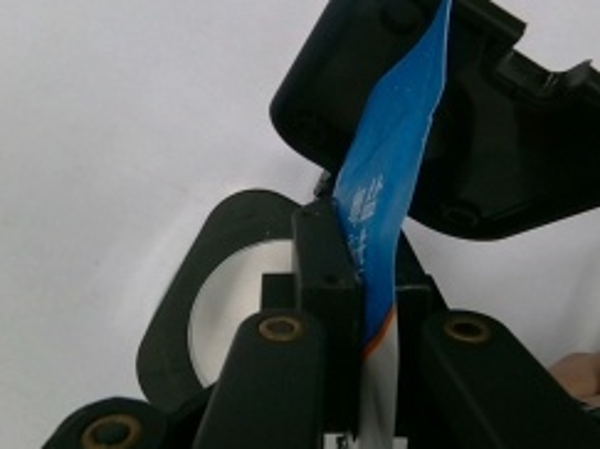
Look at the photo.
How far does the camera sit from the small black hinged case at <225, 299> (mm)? 161 millimeters from the camera.
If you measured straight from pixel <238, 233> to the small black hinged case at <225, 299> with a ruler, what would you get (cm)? I get 2.1 centimeters.
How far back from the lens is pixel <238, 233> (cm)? The camera is 15.8 centimeters from pixel <238, 233>.
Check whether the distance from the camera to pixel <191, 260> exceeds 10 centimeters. Yes
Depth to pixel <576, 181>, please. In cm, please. Its depth is about 11.5 centimeters.
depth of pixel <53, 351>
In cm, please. I'd estimate 22.3 centimeters.
